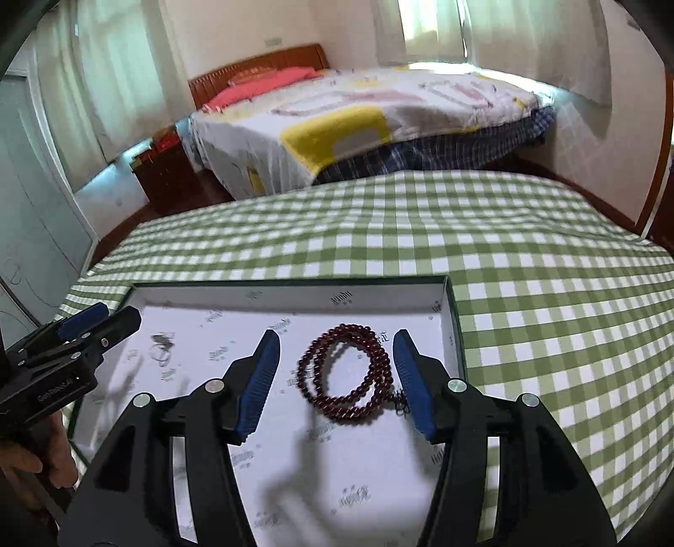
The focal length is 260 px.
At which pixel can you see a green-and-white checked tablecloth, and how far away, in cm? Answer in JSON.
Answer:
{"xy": [527, 274], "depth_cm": 18.8}

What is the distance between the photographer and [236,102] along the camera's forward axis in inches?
58.20

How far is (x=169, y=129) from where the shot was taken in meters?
1.51

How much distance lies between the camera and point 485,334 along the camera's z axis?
166 mm

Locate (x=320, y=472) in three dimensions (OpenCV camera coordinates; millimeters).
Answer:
(-10, 122, 123)

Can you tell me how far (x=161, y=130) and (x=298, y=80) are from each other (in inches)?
45.87

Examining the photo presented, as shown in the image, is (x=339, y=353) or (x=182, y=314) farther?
(x=182, y=314)

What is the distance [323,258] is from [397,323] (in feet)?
0.31

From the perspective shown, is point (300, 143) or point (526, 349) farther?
point (300, 143)

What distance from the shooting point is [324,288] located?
190 mm

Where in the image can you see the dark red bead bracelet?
(348, 373)

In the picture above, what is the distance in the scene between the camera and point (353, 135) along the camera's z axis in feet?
1.43

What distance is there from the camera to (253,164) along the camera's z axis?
0.56 metres

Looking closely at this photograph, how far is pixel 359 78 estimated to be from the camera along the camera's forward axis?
971 mm

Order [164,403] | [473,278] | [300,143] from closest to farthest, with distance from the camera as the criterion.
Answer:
[164,403], [473,278], [300,143]

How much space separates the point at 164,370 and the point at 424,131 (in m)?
0.64

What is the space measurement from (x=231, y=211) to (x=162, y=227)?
216 millimetres

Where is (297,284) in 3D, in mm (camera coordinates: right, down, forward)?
(-30, 10, 193)

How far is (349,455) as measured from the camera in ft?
0.42
